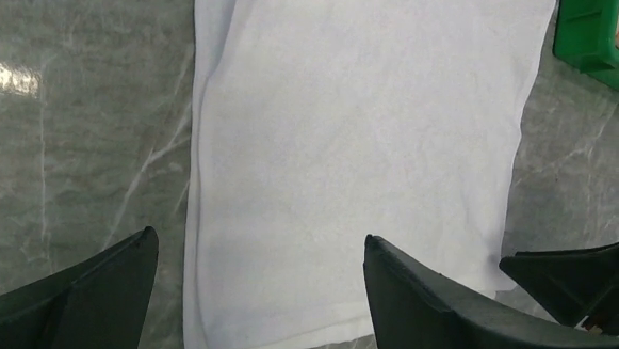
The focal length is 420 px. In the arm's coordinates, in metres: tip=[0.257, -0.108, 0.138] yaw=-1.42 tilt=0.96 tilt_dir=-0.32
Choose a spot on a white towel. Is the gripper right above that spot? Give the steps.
White towel: pixel (357, 112)
Spot straight below the gripper: (155, 209)
Offset right in the image: about 0.157 m
Offset up in the image: about 0.070 m
Image right, in the arm's axes = (cos(yaw), sin(yaw)) = (cos(-1.42), sin(-1.42)) = (0.150, -0.989)
Image up, in the arm's axes = (-sin(yaw), cos(yaw)) = (0.989, 0.150)
Move = offset right * image right + offset up * image up = 0.157 * (0.150, -0.989) + 0.070 * (0.989, 0.150) = (0.093, -0.145) m
Target = tip + move = (0.257, -0.108) + (0.093, -0.145) = (0.350, -0.253) m
Length of the move = sqrt(0.093^2 + (-0.145)^2) = 0.172 m
Lined up (within 0.02 m)? 0.172 >= 0.02, so no
